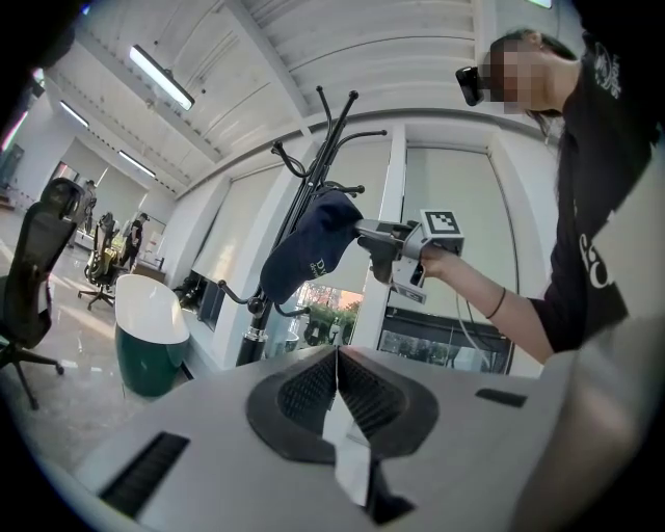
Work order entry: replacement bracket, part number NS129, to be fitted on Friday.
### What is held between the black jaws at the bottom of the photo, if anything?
Nothing

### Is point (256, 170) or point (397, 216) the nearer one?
point (397, 216)

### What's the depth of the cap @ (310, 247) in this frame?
27.5 centimetres

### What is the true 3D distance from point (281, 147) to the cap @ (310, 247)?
24.9 centimetres

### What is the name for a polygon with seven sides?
A heptagon

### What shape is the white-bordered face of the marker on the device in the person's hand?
Square

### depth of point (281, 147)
29.4 centimetres

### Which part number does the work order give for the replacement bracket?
NS129

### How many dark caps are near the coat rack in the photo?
One

